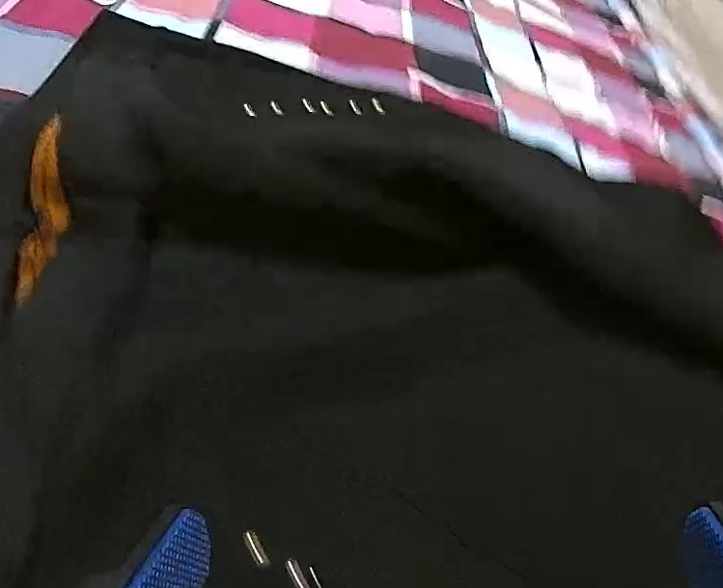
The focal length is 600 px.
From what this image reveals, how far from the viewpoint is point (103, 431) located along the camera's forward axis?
0.163 m

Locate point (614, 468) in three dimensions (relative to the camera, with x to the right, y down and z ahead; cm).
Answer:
(10.6, 7.4, 22.7)

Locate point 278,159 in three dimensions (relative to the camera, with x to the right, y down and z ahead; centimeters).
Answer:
(-3.3, -5.3, 22.9)

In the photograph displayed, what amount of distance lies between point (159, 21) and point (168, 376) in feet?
0.848

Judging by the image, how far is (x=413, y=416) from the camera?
208 mm

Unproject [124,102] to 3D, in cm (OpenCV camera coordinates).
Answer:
(-9.6, -7.6, 21.4)

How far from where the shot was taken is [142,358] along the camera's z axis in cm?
17.6

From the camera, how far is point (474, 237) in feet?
0.863

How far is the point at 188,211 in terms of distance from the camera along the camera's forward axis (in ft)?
0.746

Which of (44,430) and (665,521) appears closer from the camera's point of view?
(44,430)

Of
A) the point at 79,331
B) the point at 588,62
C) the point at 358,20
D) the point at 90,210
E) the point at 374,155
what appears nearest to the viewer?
the point at 79,331

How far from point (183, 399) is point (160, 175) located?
9.1cm

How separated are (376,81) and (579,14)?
46.7 cm

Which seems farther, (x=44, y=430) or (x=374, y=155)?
(x=374, y=155)

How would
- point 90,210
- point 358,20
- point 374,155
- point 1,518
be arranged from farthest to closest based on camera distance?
point 358,20
point 374,155
point 90,210
point 1,518

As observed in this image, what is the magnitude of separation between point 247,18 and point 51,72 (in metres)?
0.151

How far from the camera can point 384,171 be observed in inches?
9.63

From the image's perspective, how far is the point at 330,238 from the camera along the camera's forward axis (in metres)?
0.243

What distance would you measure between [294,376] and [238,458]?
0.114ft

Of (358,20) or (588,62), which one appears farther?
(588,62)

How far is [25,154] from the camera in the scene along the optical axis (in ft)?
0.687

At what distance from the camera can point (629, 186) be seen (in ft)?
1.183

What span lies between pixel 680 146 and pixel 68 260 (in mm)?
549
